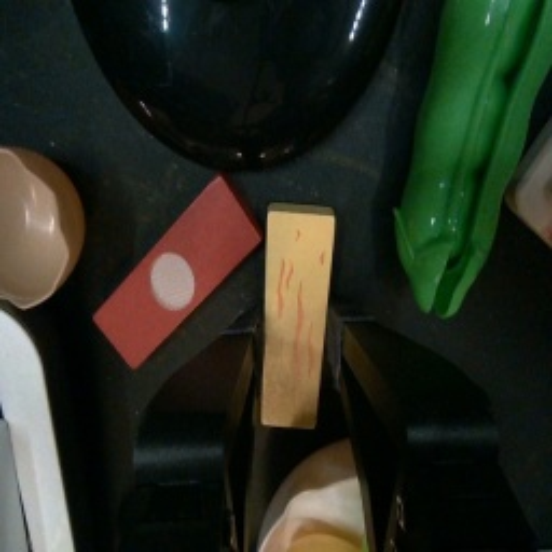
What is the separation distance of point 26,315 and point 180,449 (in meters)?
0.098

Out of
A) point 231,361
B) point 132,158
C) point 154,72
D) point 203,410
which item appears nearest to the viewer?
point 203,410

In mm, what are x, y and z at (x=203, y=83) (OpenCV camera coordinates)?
(-25, -48, 114)

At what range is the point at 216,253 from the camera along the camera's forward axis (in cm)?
13.5

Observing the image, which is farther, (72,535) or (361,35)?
(72,535)

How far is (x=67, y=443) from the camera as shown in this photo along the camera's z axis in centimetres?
15.3

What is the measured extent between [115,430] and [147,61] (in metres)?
0.138

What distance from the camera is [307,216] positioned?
125 millimetres

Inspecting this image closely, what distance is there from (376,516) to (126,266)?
0.123 meters

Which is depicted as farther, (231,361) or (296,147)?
(296,147)

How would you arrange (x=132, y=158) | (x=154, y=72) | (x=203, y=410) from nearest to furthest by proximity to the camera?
(x=203, y=410) < (x=154, y=72) < (x=132, y=158)

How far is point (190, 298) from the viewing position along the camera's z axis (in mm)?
141

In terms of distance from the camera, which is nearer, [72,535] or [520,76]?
[520,76]

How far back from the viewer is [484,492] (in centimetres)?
6.7

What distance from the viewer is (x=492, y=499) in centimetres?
6.6

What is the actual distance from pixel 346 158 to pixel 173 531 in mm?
106

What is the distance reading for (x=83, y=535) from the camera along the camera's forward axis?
17.0 cm

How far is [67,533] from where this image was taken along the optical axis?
0.154 meters

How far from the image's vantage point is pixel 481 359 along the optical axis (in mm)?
145

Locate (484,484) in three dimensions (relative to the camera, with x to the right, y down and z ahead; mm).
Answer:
(42, 32, 68)

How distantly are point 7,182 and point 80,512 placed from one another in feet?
0.406

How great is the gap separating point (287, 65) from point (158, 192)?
66 millimetres

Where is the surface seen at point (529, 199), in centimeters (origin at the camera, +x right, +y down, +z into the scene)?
(8.9, -2.0, 11.8)
